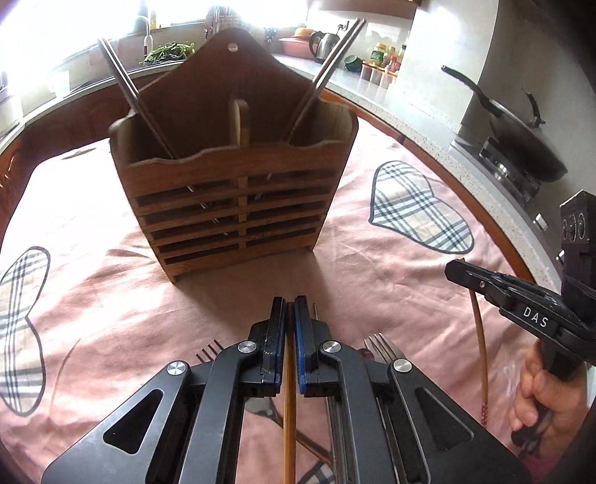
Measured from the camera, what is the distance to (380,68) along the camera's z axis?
2.473 ft

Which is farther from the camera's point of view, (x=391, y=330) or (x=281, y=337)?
(x=391, y=330)

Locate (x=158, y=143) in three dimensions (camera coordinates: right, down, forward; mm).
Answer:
(-88, -69, 129)

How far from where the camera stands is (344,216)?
264mm

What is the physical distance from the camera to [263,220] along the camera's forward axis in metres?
0.168

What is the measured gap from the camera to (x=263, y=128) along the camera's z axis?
16.3 centimetres

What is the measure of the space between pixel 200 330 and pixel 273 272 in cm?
8.2

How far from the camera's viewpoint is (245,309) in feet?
0.581

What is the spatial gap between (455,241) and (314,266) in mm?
219

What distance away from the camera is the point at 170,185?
114 mm

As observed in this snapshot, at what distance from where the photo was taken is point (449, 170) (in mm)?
373

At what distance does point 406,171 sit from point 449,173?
13.6 centimetres

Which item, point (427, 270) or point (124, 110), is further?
point (124, 110)

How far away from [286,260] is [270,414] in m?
0.135

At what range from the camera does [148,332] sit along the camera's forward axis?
5.80 inches

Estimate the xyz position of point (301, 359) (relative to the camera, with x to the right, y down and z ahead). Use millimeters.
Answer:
(5, 39, 71)

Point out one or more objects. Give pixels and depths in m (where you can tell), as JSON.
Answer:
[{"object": "wooden chopstick", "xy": [289, 410], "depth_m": 0.092}, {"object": "black wok", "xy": [522, 145]}, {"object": "wooden slatted utensil holder", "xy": [235, 194], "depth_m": 0.139}]

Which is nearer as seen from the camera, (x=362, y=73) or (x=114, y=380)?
(x=114, y=380)
